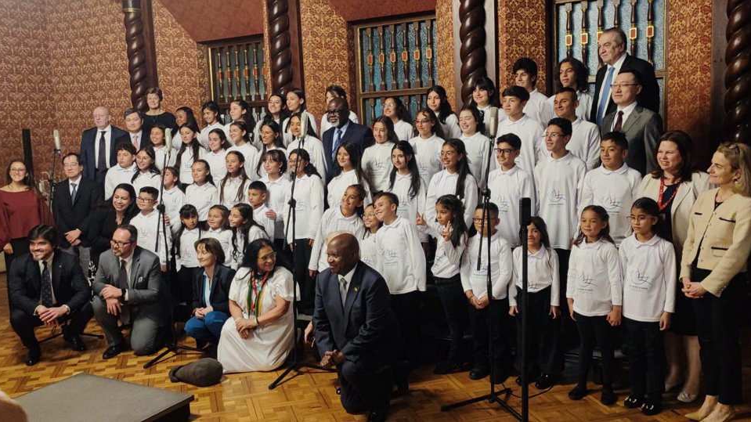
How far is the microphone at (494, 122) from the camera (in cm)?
357.0
